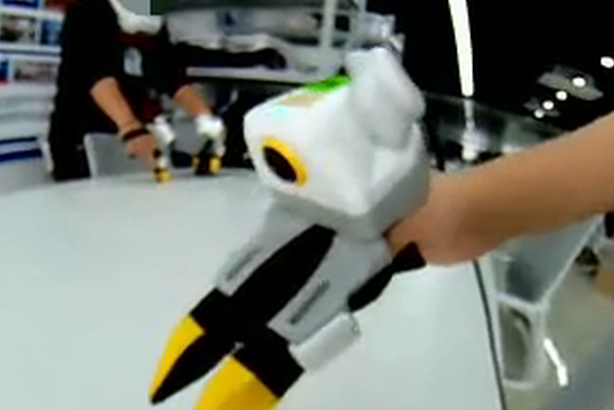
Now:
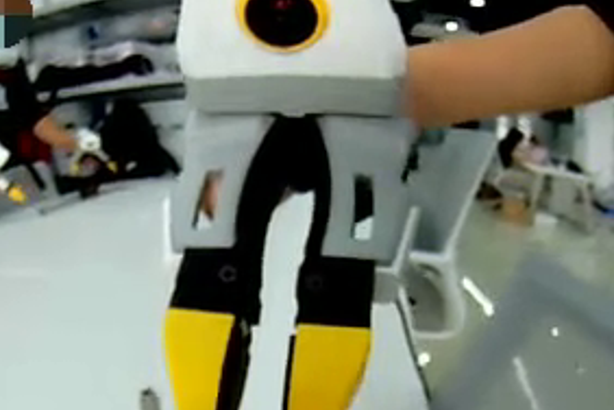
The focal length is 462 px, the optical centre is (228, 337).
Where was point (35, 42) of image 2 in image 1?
[172, 17]
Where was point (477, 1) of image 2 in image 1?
[608, 61]
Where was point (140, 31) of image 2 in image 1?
[276, 27]
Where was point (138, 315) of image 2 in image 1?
hidden
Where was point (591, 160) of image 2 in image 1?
out of view
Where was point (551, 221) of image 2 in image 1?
out of view
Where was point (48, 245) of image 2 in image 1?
[158, 211]
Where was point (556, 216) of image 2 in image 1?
out of view
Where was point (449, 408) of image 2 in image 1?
out of view
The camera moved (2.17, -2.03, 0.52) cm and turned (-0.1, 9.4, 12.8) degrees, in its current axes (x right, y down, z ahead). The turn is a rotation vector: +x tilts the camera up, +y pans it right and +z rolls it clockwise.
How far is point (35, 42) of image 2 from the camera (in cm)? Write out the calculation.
Match in image 1: (172, 17)
Lens distortion: too large to triangulate
Depth ≈ 261.5 cm
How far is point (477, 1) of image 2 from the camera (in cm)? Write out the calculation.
Match in image 1: (608, 61)
Lens distortion: too large to triangulate
Depth ≈ 351.8 cm
